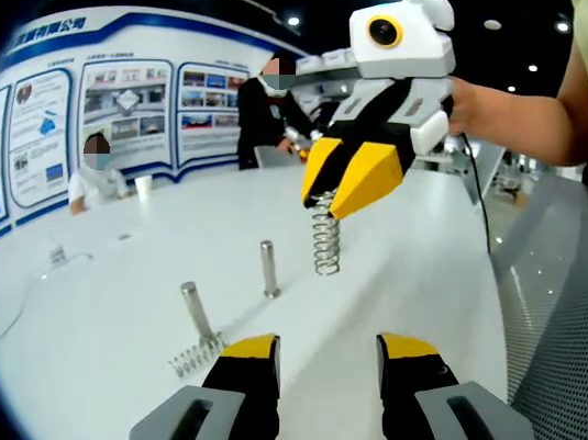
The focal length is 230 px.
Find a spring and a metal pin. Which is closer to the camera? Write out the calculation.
Spring: pixel (326, 230), depth ≈ 13.2 cm
Metal pin: pixel (266, 247), depth ≈ 20.3 cm
Depths: 13.2 < 20.3
Answer: spring
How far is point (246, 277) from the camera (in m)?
0.256
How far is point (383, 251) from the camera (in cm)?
32.5
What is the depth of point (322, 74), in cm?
233.4
